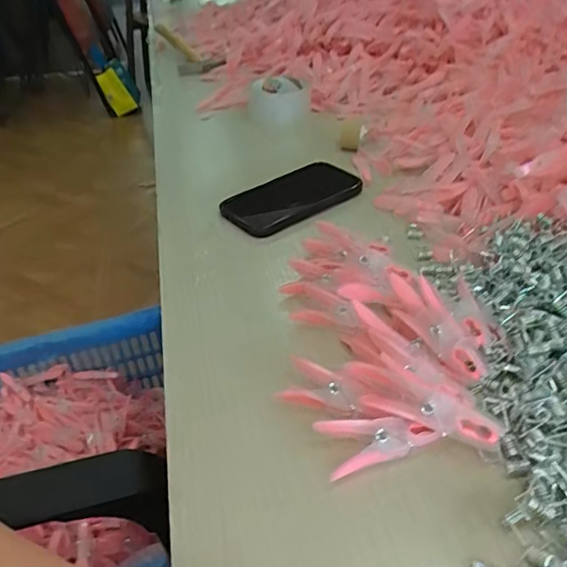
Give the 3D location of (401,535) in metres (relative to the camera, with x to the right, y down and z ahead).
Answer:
(0.062, 0.132, 0.268)

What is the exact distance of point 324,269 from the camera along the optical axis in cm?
42.9

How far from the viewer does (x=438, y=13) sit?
873 mm

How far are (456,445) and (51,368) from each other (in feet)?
2.542

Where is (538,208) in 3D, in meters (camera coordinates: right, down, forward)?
(0.223, -0.066, 0.447)

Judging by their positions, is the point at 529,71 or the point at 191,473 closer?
the point at 191,473

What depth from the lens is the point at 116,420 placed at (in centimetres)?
80.6

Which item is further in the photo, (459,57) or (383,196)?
(459,57)

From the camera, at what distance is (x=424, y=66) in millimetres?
856

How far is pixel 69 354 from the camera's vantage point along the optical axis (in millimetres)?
891

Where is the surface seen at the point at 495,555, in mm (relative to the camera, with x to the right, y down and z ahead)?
(108, 138, 260)

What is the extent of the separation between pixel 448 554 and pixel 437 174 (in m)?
0.406

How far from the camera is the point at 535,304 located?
1.241ft

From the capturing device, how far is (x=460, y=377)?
1.109ft

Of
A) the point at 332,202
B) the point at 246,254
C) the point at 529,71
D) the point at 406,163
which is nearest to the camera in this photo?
the point at 246,254

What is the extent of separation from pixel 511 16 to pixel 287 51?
15.33 inches

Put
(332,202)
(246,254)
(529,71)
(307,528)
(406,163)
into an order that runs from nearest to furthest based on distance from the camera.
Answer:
(307,528) → (246,254) → (332,202) → (406,163) → (529,71)

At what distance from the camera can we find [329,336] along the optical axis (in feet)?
1.272

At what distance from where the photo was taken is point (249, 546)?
272 millimetres

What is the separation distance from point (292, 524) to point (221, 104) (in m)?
0.726

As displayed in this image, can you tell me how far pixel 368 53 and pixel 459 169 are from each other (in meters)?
0.461

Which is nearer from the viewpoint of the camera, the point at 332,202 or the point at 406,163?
the point at 332,202

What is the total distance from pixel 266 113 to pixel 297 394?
55.5cm
